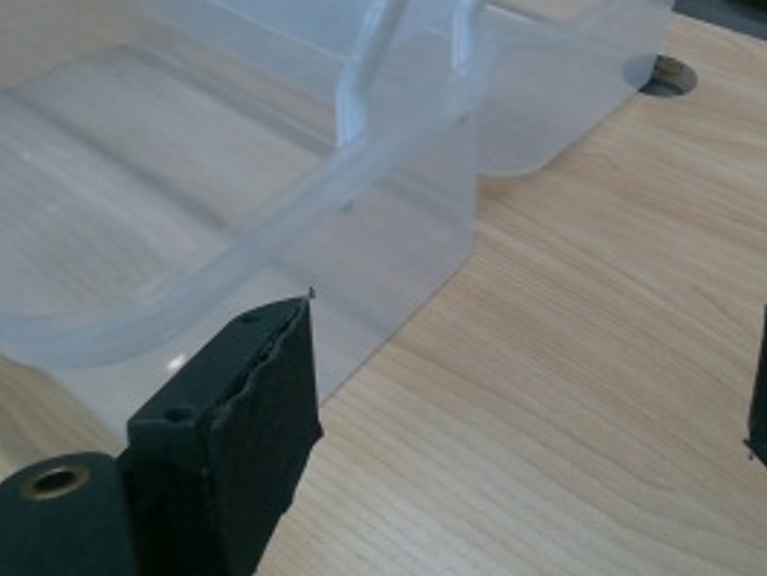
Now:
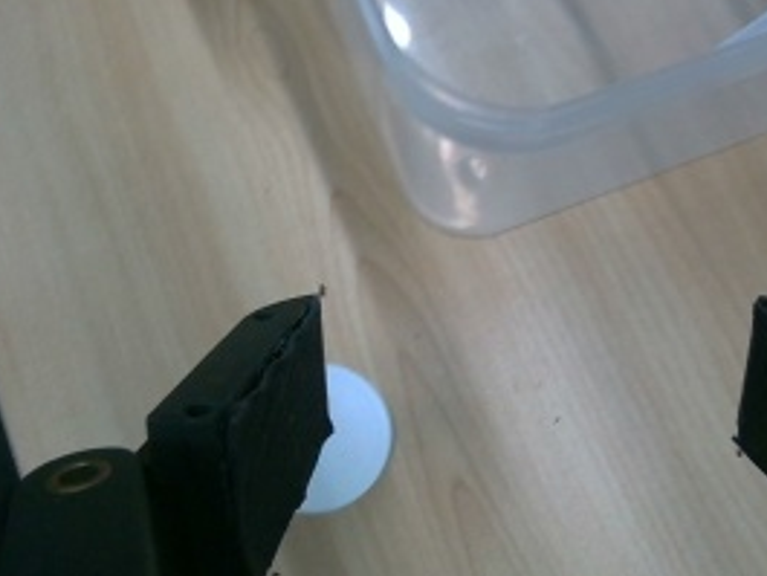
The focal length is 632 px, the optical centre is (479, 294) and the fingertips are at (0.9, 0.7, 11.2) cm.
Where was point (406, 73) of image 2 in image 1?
[20, 330]
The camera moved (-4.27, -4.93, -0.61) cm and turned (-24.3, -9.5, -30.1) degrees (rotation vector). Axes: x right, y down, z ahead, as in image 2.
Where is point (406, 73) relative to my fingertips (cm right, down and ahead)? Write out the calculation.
Match in image 1: (20, 330)
Lens distortion: small
Without the rotation = (20, 330) rotated by (24.3, 9.5, 30.1) degrees = (224, -155)
Disparity in y = -155 - 73 = -228 px
Pixels from centre = -155 - 294 = -449 px
Depth = (focal length * move down - pixels from centre * move ahead) / disparity = (632 * (-4.93) - (-449) * (-0.61)) / (-228) = (-3115.76 - 273.89) / (-228) = -3389.65 / (-228) = 14.9 cm
Right of the camera = (x - centre x) * depth / focal length = (406 - 479) * 14.9 / 632 = -1.7 cm
Down from the camera = (y - centre y) * depth / focal length = (73 - 294) * 14.9 / 632 = -5.2 cm
Offset = (right, down, depth) - fingertips = (-1.7, -5.2, 14.9) - (0.9, 0.7, 11.2) = (-2.6, -5.9, 3.7) cm
If I closed now, would that point be between the fingertips? no
